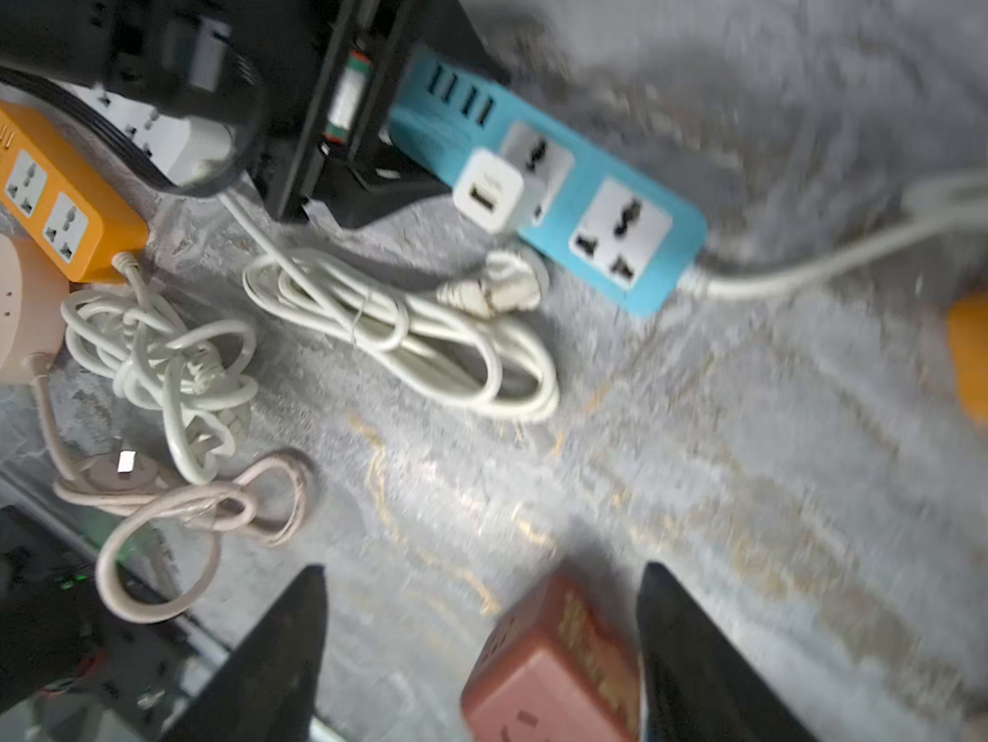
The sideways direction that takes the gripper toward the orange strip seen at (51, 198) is left.
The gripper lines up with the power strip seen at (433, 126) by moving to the left.
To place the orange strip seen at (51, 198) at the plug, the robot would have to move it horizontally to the right in the image.
